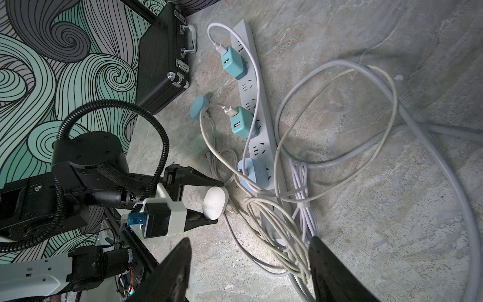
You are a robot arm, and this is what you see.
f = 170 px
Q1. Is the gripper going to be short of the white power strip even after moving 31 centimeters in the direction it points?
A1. Nope.

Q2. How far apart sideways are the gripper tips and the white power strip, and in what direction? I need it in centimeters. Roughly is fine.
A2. 3 centimeters to the right.

